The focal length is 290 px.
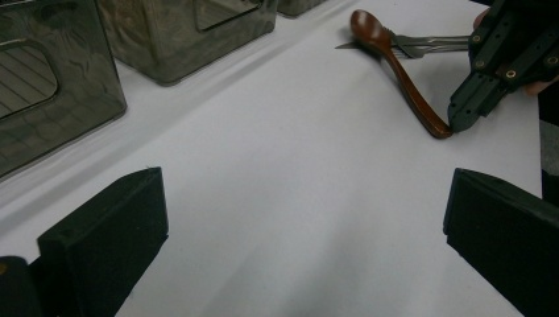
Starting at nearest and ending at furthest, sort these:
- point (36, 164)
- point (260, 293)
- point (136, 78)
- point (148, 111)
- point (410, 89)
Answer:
point (260, 293), point (36, 164), point (148, 111), point (136, 78), point (410, 89)

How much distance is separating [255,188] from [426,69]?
235mm

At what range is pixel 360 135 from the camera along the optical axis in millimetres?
212

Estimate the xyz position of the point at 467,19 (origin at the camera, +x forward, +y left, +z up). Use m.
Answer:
(0.409, -0.270, 0.201)

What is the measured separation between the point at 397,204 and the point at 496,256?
10.8 centimetres

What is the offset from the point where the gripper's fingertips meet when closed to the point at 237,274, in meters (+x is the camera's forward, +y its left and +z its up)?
(0.021, 0.029, -0.047)

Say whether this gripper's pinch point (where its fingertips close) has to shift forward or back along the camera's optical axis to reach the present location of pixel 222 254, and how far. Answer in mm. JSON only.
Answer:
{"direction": "forward", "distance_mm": 26}

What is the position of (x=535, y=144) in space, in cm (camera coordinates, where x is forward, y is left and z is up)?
(23.4, -21.1, 1.2)

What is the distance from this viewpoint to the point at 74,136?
169 mm

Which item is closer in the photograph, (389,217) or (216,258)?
(216,258)

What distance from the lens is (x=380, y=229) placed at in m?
0.161

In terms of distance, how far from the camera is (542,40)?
0.628 ft

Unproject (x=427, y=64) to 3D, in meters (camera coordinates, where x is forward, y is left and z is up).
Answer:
(0.301, -0.156, 0.100)

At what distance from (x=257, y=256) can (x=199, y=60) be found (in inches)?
6.48

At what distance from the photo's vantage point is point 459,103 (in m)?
0.213

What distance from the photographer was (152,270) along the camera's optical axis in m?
0.130

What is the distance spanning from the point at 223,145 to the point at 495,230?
150mm

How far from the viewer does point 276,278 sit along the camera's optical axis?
135 millimetres

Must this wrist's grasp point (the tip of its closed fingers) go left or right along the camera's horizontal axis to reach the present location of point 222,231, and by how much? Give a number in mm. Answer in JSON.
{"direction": "left", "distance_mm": 39}

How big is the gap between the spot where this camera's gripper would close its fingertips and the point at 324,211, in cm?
5.8

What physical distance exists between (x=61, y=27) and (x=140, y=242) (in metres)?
0.127

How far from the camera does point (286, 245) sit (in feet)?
0.484

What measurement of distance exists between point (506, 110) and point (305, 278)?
255mm

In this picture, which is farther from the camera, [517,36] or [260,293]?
[517,36]

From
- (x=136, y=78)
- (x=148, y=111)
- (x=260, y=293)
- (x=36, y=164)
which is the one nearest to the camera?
(x=260, y=293)

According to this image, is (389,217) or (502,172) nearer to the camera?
(389,217)

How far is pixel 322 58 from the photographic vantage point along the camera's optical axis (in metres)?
0.278
